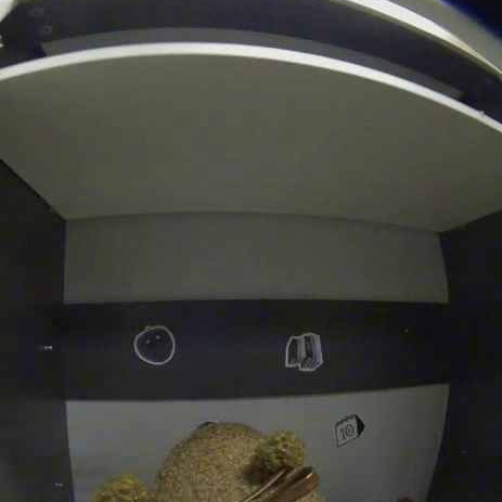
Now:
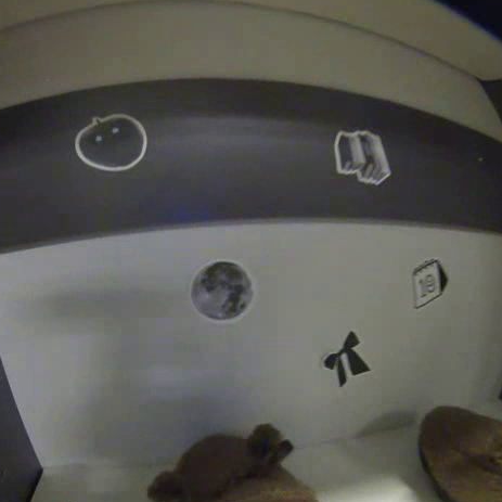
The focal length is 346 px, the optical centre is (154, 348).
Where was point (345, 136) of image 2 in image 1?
[294, 339]
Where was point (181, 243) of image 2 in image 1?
[188, 408]
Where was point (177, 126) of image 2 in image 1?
[193, 333]
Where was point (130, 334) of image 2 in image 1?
[152, 456]
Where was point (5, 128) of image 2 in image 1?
[93, 322]
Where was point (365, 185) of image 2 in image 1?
[304, 372]
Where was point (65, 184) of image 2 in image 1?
[126, 367]
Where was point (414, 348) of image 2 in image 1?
[339, 471]
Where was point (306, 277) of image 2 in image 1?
[259, 429]
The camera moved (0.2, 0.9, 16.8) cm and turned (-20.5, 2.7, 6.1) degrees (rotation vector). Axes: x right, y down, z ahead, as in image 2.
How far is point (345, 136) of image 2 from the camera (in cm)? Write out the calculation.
Same point in image 1: (294, 339)
Lens distortion: too large to triangulate
Estimated depth ≈ 15.9 cm
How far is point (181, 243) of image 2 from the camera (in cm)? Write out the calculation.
Same point in image 1: (188, 408)
Lens distortion: too large to triangulate
Estimated depth ≈ 20.1 cm
